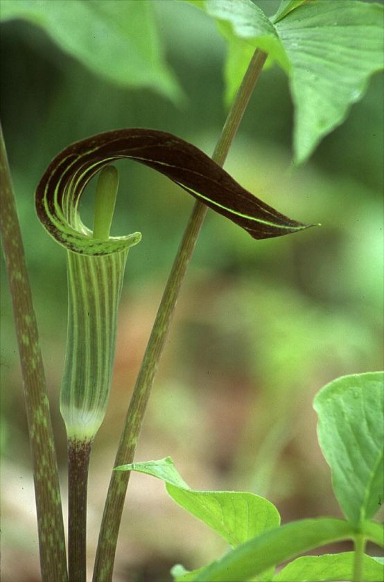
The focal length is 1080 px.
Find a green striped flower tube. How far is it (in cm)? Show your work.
Position in the image: (111, 253)
Edges: (69, 436), (172, 136)
Size in the image = √((172 - 69)² + (436 - 136)²) = 317 px
Actual size ≈ 10.0 cm
Depth = focal length · actual size / size in the image = 1080 · 10.0 / 317 = 34.1 cm
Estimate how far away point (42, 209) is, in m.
0.338
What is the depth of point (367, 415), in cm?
29.1
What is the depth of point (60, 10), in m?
0.292
